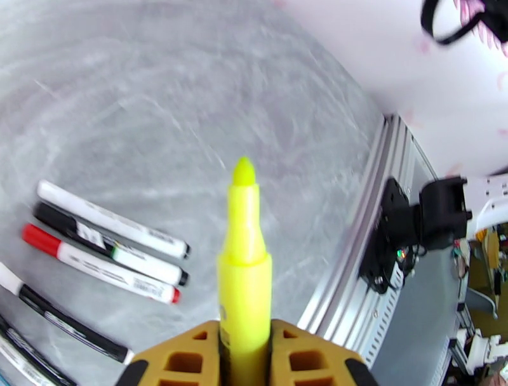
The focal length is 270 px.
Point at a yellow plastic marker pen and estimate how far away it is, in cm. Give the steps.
Location: (244, 264)
Endpoints: (218, 271), (271, 271)
Size in the image = 271 - 218 = 53 px
Physical size: about 1.4 cm
Depth = focal length * physical size / size in the image = 270 * 1.4 / 53 = 7.1 cm
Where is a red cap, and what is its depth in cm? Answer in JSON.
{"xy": [39, 239], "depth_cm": 15.6}
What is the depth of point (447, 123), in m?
0.467
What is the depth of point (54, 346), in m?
0.147
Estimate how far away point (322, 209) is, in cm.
32.0
